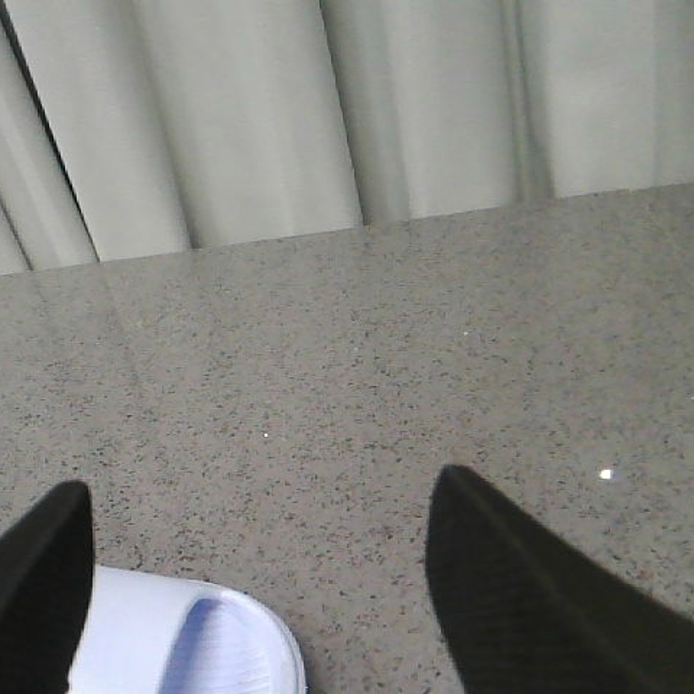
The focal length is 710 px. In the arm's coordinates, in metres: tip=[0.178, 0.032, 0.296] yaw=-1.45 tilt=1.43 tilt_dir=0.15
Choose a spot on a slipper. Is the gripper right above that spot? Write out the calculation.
Slipper: pixel (187, 636)
Where the gripper would land: below the image
Offset right in the image ≈ -0.063 m
Offset up in the image ≈ 0.104 m
Image right, in the arm's axes = (cos(yaw), sin(yaw)) = (cos(-1.45), sin(-1.45)) = (0.121, -0.993)
Image up, in the arm's axes = (-sin(yaw), cos(yaw)) = (0.993, 0.121)
Move = offset right × image right + offset up × image up = -0.063 × (0.121, -0.993) + 0.104 × (0.993, 0.121) = (0.096, 0.075) m
Goal = tip + move = (0.178, 0.032) + (0.096, 0.075) = (0.274, 0.107) m
Distance to move = √(0.096² + 0.075²) = 0.122 m
Lined up (within 0.02 m)? 0.122 ≥ 0.02, so no
